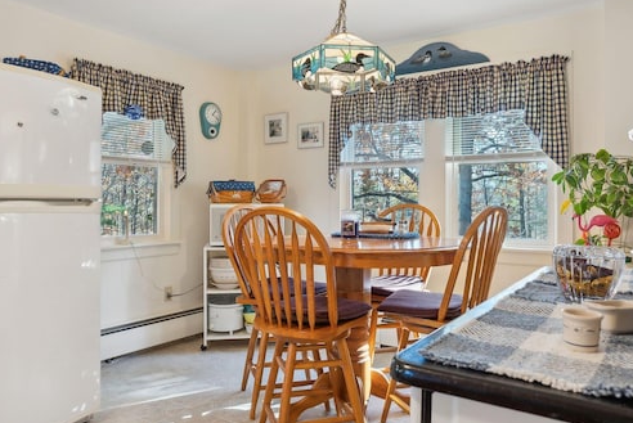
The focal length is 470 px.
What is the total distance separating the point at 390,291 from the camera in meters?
2.54

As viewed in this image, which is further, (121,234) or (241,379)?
(121,234)

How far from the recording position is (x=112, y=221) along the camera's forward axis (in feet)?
11.7

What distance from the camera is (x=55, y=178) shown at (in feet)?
7.37

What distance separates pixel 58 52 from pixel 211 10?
3.47ft

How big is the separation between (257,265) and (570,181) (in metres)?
1.90

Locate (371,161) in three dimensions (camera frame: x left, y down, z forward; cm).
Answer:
(-45, -42, 389)

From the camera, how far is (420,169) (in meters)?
3.64

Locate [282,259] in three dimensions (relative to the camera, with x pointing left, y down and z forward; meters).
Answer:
(0.13, 0.19, 1.88)

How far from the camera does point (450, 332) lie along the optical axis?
2.42ft

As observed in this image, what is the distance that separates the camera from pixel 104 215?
11.5 ft

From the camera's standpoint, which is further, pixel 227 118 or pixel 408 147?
pixel 227 118

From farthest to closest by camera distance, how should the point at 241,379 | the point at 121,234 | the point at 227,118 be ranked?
1. the point at 227,118
2. the point at 121,234
3. the point at 241,379

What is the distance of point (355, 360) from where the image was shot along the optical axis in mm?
2283

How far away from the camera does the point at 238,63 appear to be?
425cm

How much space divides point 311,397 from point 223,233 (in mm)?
907

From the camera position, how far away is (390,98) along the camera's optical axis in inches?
143

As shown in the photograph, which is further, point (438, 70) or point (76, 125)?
point (438, 70)

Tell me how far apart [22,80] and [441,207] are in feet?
8.84

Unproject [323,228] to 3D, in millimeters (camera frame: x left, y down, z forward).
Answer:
(-65, 143, 4099)

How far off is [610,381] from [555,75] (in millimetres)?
2953

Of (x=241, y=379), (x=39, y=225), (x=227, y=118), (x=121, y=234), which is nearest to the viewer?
(x=39, y=225)

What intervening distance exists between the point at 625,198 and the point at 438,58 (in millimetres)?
1598
